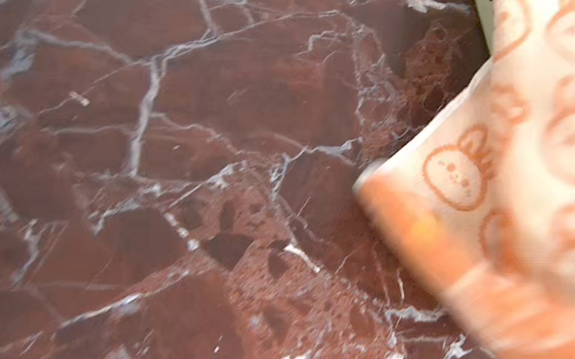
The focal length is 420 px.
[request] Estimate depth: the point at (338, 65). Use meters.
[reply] It's 0.343 m away.
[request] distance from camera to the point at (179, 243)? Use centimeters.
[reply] Its depth is about 26.8 cm.
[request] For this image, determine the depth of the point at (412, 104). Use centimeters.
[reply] Around 34.4 cm.
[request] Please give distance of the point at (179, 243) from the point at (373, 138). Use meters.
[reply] It comes to 0.158 m.
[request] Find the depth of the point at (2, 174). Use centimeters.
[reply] Roughly 26.6 cm from the viewpoint.
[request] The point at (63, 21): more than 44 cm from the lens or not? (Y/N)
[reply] N
